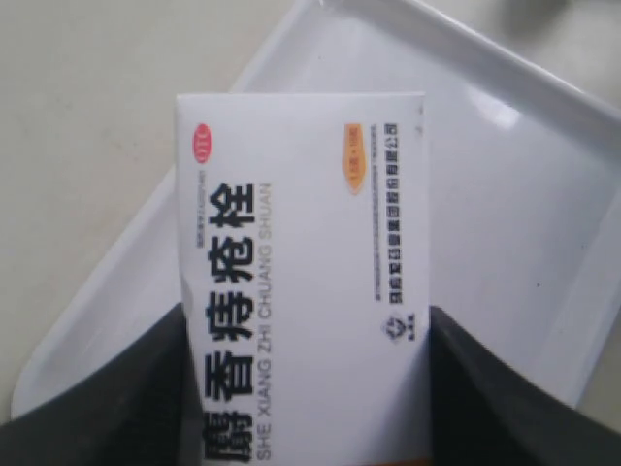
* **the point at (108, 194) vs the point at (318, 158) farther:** point at (108, 194)
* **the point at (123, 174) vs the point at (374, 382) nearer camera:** point at (374, 382)
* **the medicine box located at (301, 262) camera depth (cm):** 9.5
